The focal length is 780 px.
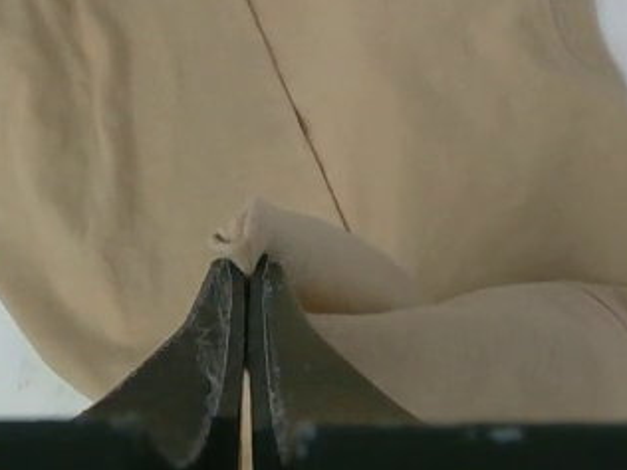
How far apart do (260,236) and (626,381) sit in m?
0.17

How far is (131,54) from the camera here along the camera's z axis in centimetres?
38.7

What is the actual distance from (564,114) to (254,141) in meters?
0.14

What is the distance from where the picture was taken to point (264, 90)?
1.188 feet

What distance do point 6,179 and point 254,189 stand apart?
0.451ft

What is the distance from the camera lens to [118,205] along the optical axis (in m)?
0.37

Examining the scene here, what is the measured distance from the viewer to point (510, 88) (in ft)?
1.07

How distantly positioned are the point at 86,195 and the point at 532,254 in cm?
21.0

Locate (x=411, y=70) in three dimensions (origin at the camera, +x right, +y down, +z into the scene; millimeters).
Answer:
(43, -73, 342)

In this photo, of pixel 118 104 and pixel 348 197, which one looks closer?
pixel 348 197

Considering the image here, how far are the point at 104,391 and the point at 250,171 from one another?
4.73 inches

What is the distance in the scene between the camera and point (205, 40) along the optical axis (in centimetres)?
37.7

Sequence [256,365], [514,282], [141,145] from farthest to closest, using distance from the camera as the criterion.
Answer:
[141,145], [514,282], [256,365]

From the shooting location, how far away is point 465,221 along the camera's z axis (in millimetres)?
322

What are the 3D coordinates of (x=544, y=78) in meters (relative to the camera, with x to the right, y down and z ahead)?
(0.095, -0.065, 0.323)

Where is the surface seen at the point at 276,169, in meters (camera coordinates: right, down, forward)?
(-0.017, -0.030, 0.352)

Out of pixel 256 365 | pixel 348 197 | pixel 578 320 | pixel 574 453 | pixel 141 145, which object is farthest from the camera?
pixel 141 145

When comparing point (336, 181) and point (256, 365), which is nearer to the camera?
point (256, 365)

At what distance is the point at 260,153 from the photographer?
35.6 centimetres

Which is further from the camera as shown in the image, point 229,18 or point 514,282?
point 229,18

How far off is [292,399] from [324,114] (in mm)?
276

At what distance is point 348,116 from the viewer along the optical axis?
1.137 feet

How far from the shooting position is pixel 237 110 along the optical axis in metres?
0.36
